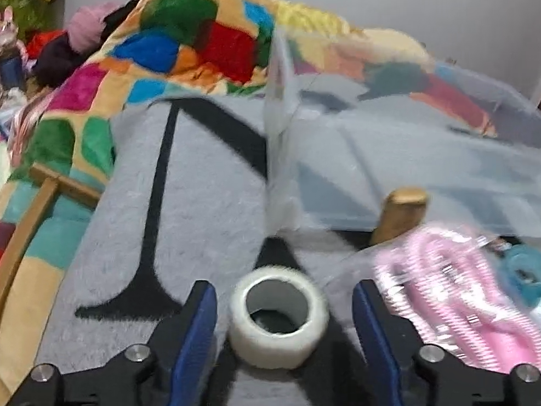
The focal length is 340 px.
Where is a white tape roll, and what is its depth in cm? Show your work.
Position in the image: (274, 288)
Edge pixels: (230, 315), (327, 320)
Apparent size = √((327 - 230)² + (320 - 315)²) = 97 px
Real size ≈ 3.6 cm
Depth = focal length · real size / apparent size = 340 · 3.6 / 97 = 12.6 cm
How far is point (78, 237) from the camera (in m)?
0.296
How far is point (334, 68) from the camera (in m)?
0.273
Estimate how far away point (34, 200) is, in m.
0.287
